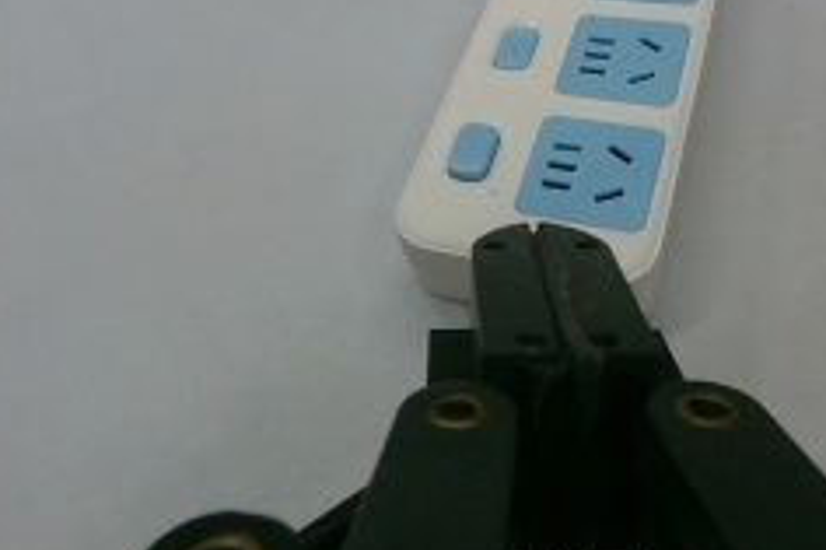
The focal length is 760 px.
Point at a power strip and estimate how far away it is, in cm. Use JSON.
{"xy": [558, 134], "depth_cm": 21.0}
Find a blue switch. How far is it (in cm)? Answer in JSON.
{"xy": [474, 148], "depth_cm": 21.0}
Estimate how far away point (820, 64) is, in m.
0.250
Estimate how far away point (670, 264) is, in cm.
21.7
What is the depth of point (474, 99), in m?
0.224
